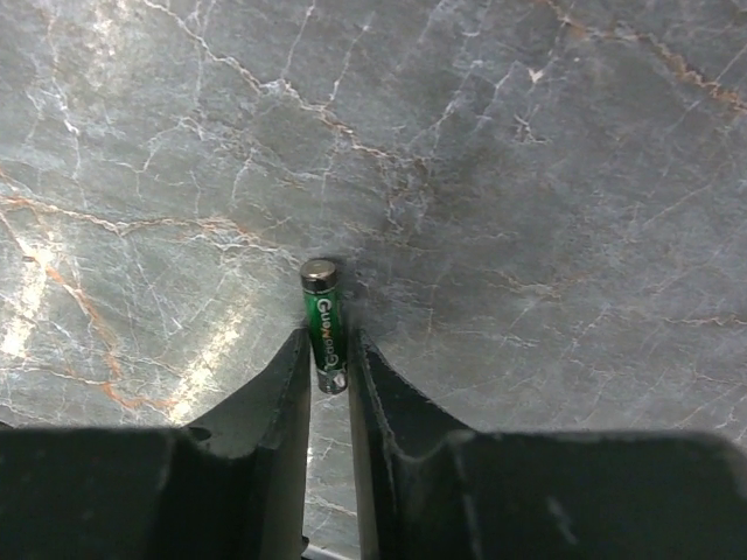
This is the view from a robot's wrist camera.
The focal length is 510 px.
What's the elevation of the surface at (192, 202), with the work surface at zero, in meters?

Its height is 0.000 m.

